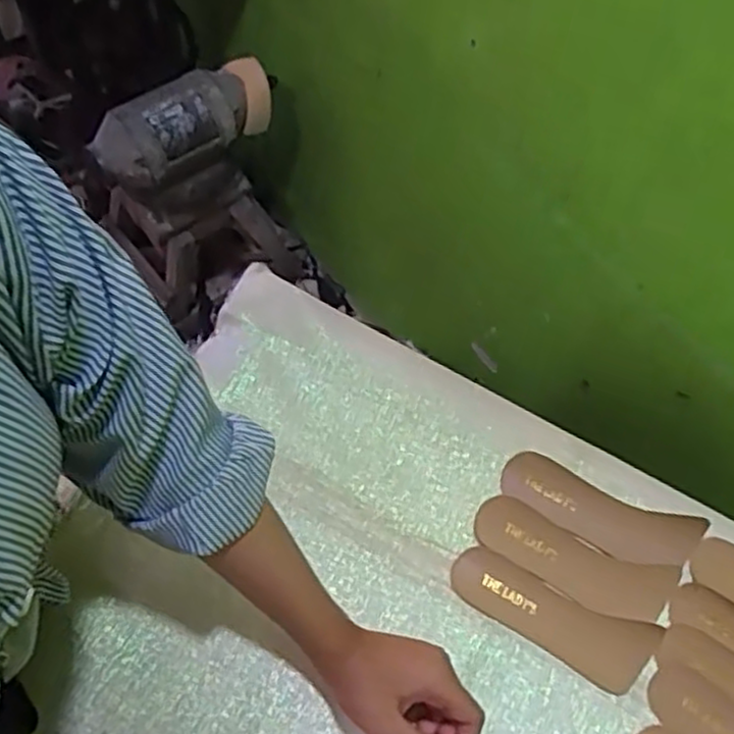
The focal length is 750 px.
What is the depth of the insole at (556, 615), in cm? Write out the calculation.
Endpoints: (450, 576), (647, 663)
Real span ≈ 16.2 cm
Span in the image = √((647 - 450)² + (663 - 576)²) = 215 px
Depth = focal length × real span / span in the image = 750 × 16.2 / 215 = 56.5 cm
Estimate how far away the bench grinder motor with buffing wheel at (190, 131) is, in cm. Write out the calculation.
Endpoints: (98, 164), (269, 83)
Real span ≈ 28.7 cm
Span in the image = √((269 - 98)² + (164 - 83)²) = 189 px
Depth = focal length × real span / span in the image = 750 × 28.7 / 189 = 113.9 cm
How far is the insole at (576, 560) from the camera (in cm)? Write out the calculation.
Endpoints: (474, 521), (668, 600)
Real span ≈ 16.1 cm
Span in the image = √((668 - 474)² + (600 - 521)²) = 209 px
Depth = focal length × real span / span in the image = 750 × 16.1 / 209 = 57.8 cm
